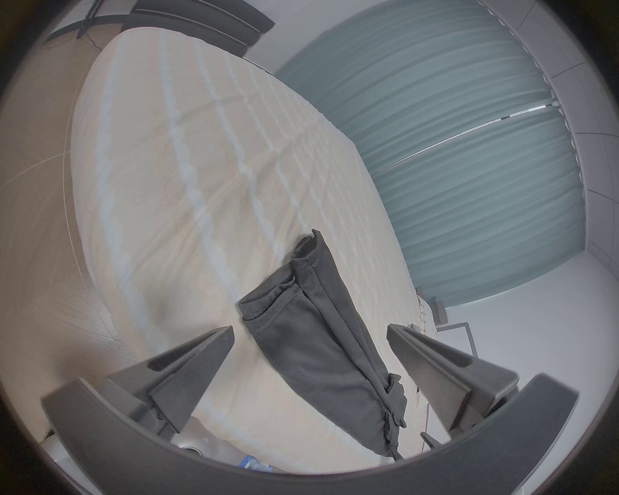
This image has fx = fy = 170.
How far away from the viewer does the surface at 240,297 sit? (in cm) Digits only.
14.1

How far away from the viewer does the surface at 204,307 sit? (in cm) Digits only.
11.4

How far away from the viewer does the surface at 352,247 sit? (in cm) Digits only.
38.9

